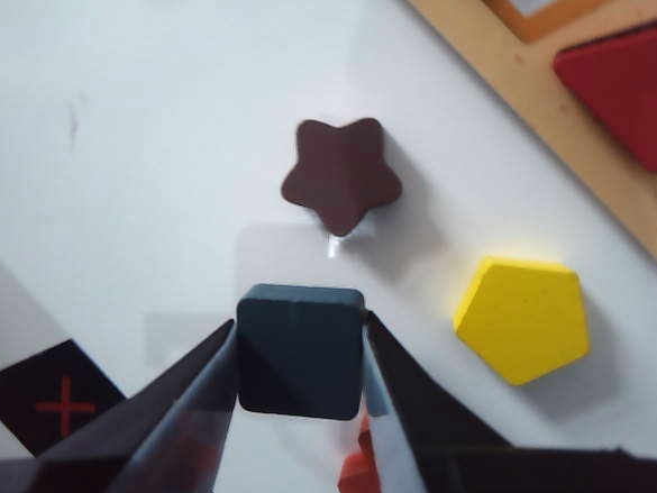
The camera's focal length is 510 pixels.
The 3D distance between the spot at pixel column 353, row 306 and the spot at pixel column 571, row 19 comes to 8 cm.
The range from the camera to the cube at pixel column 301, row 349 is 11 cm.
The segment joining the cube at pixel column 301, row 349 and the spot at pixel column 566, row 63 has a length of 9 cm.
The z-distance from the camera to the spot at pixel column 521, row 389 is 16 cm.
For the spot at pixel column 571, row 19 versus the spot at pixel column 410, row 334, closer to the camera is the spot at pixel column 571, row 19.
Of the pair the spot at pixel column 280, row 58 and the spot at pixel column 353, row 306, the one farther out is the spot at pixel column 280, row 58.
